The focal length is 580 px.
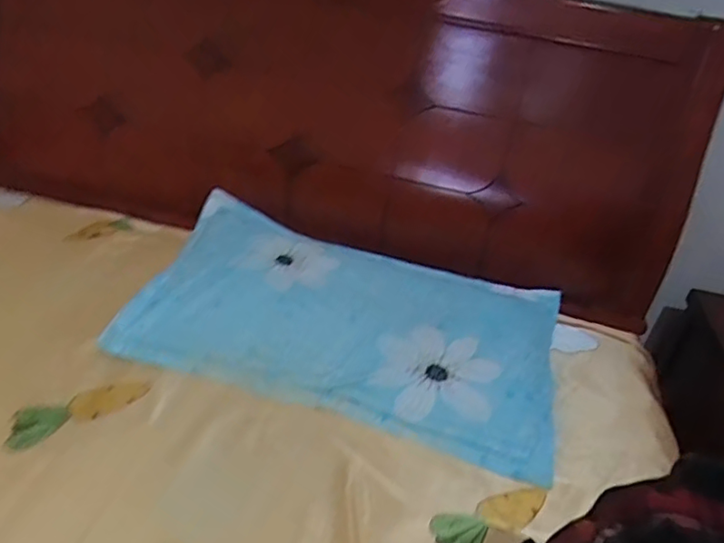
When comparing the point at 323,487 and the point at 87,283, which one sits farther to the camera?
the point at 87,283

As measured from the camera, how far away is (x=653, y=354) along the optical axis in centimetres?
114.5

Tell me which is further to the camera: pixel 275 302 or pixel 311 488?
pixel 275 302

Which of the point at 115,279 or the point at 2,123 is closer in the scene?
the point at 115,279

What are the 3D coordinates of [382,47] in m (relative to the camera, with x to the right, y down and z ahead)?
(0.043, -0.460, 1.197)

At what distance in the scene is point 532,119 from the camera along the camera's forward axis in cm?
115.5

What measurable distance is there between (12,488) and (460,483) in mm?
583

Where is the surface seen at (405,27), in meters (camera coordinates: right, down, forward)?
(0.085, -0.474, 1.133)

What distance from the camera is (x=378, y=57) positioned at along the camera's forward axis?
1219mm

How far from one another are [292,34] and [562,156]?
2.073ft

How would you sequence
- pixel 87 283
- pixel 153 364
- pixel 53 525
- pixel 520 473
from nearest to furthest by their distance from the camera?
pixel 53 525 → pixel 520 473 → pixel 153 364 → pixel 87 283

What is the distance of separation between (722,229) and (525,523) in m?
0.86

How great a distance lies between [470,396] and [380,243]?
502 millimetres

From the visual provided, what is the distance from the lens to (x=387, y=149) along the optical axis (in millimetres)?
1426

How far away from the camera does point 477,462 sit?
0.85m

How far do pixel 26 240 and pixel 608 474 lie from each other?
3.607 ft

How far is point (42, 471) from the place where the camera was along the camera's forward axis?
761 mm

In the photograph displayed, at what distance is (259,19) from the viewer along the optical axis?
1220mm

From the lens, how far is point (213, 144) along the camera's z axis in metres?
1.23

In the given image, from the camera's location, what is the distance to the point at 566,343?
3.542ft

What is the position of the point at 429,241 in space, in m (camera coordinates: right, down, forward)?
(0.151, -0.066, 1.303)

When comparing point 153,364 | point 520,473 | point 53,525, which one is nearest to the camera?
point 53,525

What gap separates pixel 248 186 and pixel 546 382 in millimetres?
729
